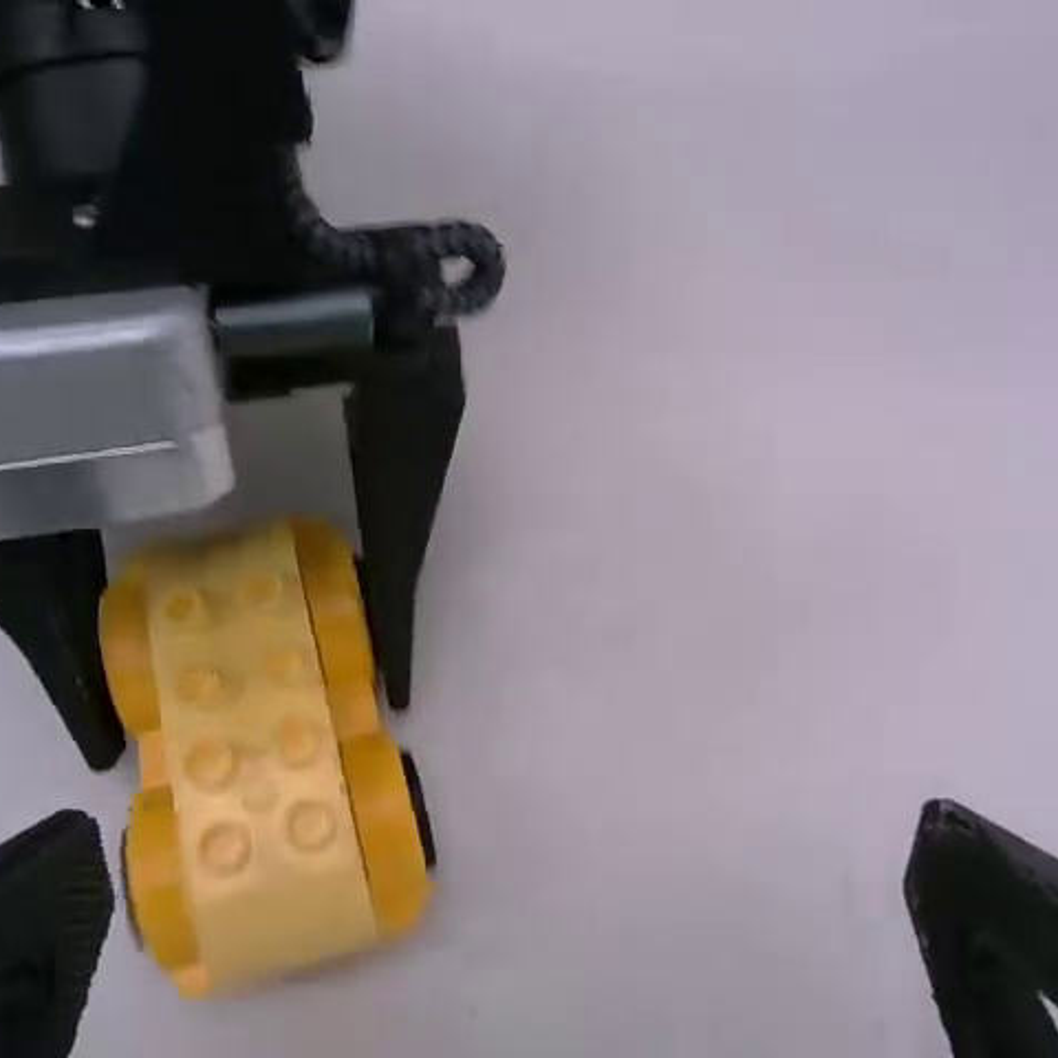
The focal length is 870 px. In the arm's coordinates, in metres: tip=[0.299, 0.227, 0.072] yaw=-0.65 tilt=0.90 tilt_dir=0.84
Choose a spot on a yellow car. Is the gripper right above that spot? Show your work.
Yellow car: pixel (247, 750)
Spot straight below the gripper: (455, 902)
Error right in the image ~ -0.042 m
Error up in the image ~ 0.025 m
Image right, in the arm's axes = (cos(yaw), sin(yaw)) = (cos(-0.65), sin(-0.65)) = (0.796, -0.605)
Image up, in the arm's axes = (-sin(yaw), cos(yaw)) = (0.605, 0.796)
Move = error right * image right + error up * image up = -0.042 * (0.796, -0.605) + 0.025 * (0.605, 0.796) = (-0.018, 0.045) m
Target = tip + move = (0.299, 0.227) + (-0.018, 0.045) = (0.281, 0.272) m
Length of the move = sqrt((-0.018)**2 + 0.045**2) = 0.048 m
Lined up (within 0.02 m)? 0.048 >= 0.02, so no
